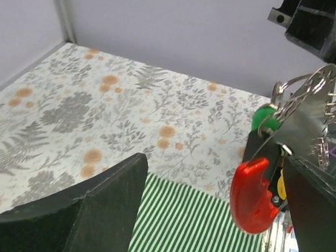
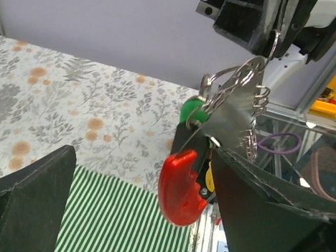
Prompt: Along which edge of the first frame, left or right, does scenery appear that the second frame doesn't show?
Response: left

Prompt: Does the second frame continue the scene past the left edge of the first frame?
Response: no

